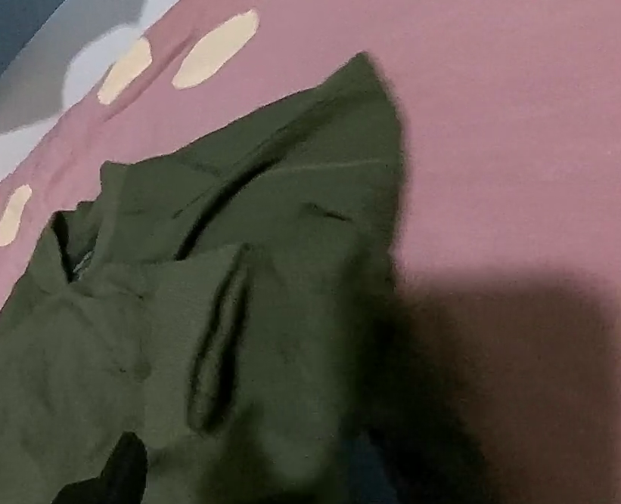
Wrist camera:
- does the surface at column 596, row 57 sit further than 8 cm away from the lens
Answer in JSON.
- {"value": true}
- Relative to the camera, is the surface at column 22, row 445 nearer than the surface at column 1, row 207? Answer in JSON.
- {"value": true}
- Can you tell me which is farther away, the surface at column 498, row 28 or the surface at column 582, row 445? Answer in JSON.
- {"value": "surface at column 498, row 28"}
- What's the distance from my viewpoint to the surface at column 513, row 498 in cm? A rough figure will do. Answer in JSON.
- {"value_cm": 10}
- Let me know the depth of the surface at column 110, row 75. (Unit: cm) A rough figure will do. Answer in JSON.
- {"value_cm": 55}
